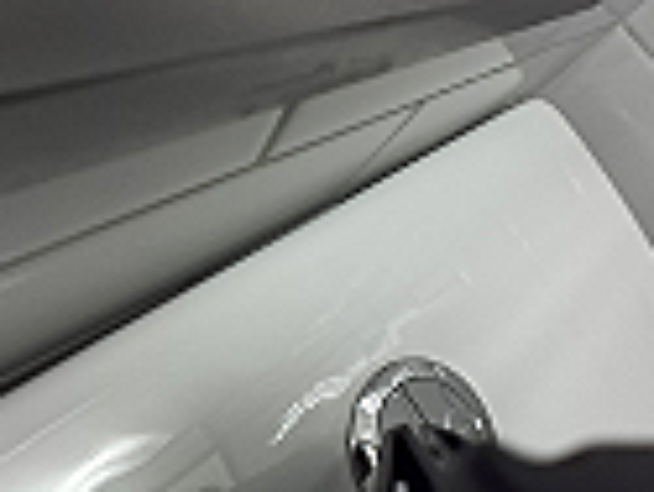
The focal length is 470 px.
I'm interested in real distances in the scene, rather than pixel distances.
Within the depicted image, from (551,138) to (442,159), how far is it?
96 millimetres

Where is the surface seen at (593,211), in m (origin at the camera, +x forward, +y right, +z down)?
(0.301, 0.171, -0.022)

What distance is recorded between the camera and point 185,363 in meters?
0.168

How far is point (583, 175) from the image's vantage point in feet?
0.975

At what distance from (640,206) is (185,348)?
0.989 feet

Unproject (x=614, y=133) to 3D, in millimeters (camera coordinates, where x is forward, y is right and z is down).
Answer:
(313, 191, -75)

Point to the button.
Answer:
[410, 389]

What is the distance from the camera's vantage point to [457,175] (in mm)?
251

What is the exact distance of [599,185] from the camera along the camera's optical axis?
300 millimetres

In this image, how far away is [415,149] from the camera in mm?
249

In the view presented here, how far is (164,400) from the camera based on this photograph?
0.167 m

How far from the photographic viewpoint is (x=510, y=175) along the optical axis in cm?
27.1

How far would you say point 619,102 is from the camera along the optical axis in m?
0.309
